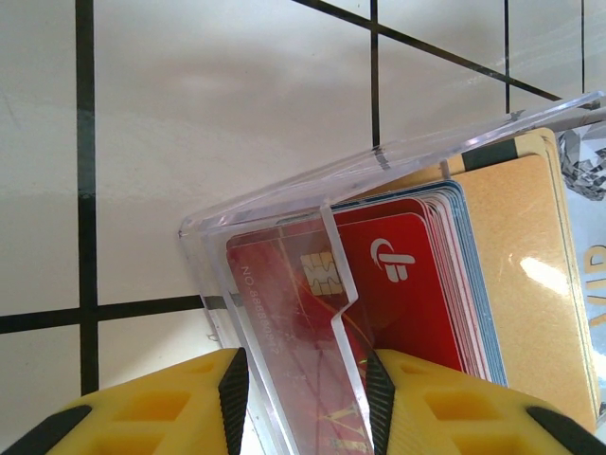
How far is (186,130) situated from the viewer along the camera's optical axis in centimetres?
10.6

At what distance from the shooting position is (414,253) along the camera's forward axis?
76 millimetres

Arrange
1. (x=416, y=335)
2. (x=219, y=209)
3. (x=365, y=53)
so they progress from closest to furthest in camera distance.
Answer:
(x=416, y=335) < (x=219, y=209) < (x=365, y=53)

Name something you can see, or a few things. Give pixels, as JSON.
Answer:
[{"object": "small clear plastic box", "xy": [284, 204]}]

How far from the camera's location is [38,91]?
87mm

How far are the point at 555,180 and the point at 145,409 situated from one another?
0.351 feet

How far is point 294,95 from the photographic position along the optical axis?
0.416ft

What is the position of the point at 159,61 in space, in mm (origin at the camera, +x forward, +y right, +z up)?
(102, -39, 46)

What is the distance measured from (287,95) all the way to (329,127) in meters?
0.019

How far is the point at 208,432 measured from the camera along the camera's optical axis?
0.062m

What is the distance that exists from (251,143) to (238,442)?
0.083m

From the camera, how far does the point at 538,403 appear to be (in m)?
0.064

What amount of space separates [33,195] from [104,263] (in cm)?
2.2

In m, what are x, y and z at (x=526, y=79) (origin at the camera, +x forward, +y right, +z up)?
(0.214, 0.130, 0.087)

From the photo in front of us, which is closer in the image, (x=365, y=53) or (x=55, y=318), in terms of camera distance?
(x=55, y=318)

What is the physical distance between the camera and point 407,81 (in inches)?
6.22

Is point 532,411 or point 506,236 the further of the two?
point 506,236

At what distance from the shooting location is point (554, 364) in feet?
0.323
